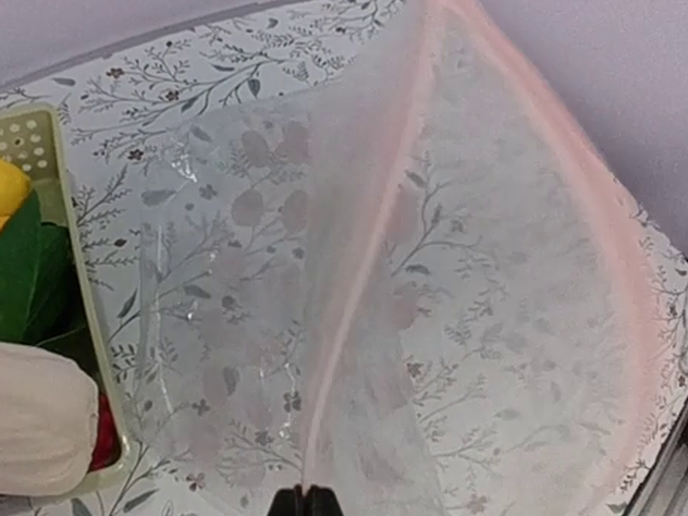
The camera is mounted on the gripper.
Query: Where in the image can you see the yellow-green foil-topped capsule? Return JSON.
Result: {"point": null}
